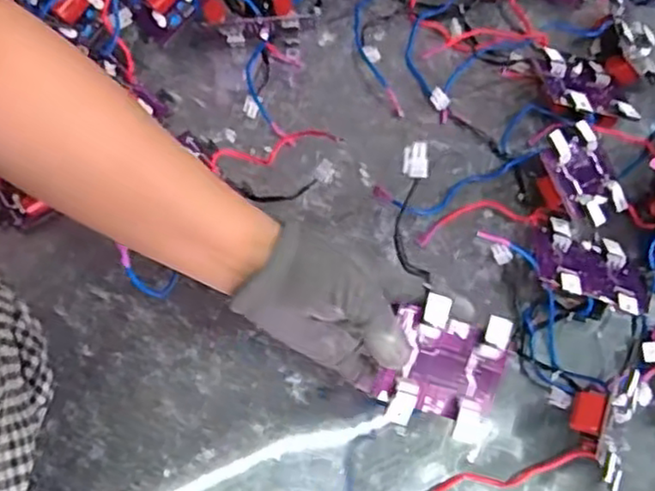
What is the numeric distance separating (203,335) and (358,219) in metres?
0.169

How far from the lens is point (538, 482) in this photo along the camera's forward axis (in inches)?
22.09

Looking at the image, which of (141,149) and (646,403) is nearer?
(141,149)

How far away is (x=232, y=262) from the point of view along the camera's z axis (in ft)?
1.363

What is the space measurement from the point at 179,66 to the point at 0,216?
0.687ft

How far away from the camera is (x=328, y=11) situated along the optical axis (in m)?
0.683

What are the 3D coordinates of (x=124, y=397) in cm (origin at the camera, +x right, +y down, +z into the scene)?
(-16.5, 12.4, 55.6)

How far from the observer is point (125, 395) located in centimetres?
55.7

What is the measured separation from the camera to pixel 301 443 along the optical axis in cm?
55.5

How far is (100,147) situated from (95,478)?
287 mm

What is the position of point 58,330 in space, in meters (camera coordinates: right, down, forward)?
(-0.223, 0.070, 0.569)

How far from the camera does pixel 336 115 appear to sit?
2.104 feet

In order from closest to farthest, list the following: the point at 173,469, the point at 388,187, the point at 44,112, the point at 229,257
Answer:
1. the point at 44,112
2. the point at 229,257
3. the point at 173,469
4. the point at 388,187

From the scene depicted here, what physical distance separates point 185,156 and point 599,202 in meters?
0.365

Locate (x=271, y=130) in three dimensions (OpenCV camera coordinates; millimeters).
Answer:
(-52, -106, 633)

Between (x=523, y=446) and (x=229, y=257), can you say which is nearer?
(x=229, y=257)

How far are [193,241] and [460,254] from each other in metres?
0.284

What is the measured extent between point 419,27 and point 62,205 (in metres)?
0.411

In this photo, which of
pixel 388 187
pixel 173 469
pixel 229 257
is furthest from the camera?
pixel 388 187

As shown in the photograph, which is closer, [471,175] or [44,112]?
[44,112]

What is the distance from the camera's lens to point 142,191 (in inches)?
15.60

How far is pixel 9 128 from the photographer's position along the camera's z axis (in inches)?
14.73

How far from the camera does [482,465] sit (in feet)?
1.870
